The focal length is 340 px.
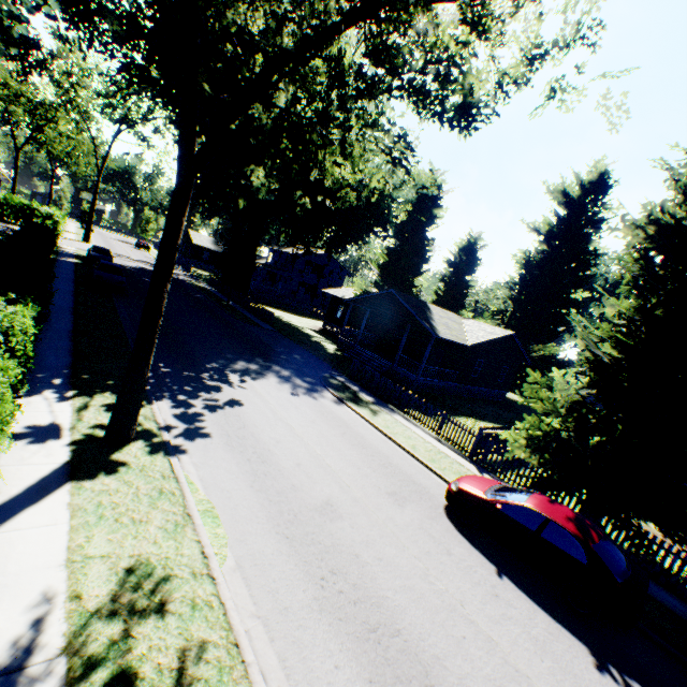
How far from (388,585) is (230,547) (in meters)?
3.25

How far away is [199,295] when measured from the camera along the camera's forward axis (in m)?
35.2

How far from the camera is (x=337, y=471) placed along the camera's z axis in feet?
34.8

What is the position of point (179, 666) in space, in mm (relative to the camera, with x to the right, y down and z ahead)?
(-2102, 4141, 4410)

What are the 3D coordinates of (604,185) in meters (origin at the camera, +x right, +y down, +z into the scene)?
(25.23, -15.28, 33.16)

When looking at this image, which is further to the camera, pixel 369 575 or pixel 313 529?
pixel 313 529

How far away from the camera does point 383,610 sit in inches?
250

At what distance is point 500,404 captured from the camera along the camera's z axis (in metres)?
33.0

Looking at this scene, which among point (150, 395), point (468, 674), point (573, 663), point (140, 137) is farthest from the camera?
point (140, 137)

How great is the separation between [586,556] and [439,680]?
5.00 m

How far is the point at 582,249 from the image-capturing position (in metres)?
33.8

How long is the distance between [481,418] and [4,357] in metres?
24.6

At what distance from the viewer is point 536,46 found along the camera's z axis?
597 centimetres

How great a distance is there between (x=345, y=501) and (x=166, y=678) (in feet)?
17.9

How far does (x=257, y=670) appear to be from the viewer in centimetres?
465

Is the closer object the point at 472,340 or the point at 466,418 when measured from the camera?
the point at 466,418

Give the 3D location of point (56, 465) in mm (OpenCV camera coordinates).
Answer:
(-5816, 2468, 6957)

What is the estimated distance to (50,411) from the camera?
858 centimetres

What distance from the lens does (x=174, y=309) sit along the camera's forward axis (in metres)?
24.9

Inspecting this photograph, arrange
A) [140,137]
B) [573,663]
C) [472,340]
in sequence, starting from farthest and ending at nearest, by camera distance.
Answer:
[140,137] > [472,340] > [573,663]

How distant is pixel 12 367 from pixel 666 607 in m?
16.7

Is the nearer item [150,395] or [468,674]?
[468,674]

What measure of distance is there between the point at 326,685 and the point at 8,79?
7533 cm
